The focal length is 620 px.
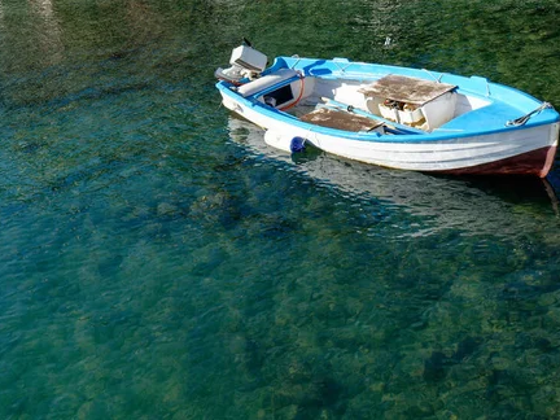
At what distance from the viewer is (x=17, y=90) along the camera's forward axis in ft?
116

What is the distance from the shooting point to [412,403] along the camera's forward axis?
13.3 m

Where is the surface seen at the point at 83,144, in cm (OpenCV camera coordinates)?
(-889, -297, 2738)

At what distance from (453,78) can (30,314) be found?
17149 mm

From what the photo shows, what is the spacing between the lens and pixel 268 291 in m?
17.1

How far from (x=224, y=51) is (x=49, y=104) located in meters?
11.0

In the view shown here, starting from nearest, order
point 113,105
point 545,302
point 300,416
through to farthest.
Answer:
point 300,416 < point 545,302 < point 113,105

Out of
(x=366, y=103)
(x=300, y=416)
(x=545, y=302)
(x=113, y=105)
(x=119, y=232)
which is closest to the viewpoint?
(x=300, y=416)

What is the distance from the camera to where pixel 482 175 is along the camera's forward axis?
21018 mm

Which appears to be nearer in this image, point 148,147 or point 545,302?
point 545,302

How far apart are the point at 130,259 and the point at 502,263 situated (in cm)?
1084

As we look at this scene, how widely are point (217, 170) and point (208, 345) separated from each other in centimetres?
958

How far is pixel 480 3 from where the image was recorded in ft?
131

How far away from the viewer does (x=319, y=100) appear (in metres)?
28.2

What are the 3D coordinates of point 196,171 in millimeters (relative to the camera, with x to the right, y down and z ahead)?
(-3247, -1485, 23745)

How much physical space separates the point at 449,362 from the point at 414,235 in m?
5.24

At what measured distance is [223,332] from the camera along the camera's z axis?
15790mm

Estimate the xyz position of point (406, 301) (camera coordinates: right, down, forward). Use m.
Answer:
(3.26, 2.36, 16.16)

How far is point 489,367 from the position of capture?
14.0 meters

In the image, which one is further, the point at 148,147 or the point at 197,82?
the point at 197,82

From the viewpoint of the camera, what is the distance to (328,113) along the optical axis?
985 inches

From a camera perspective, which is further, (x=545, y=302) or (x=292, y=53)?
(x=292, y=53)

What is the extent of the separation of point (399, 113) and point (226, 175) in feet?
22.9
